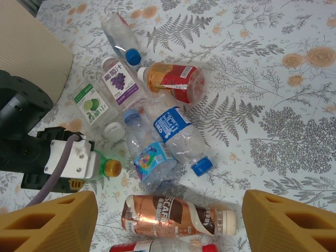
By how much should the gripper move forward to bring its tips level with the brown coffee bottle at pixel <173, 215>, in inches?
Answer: about 5.2 inches
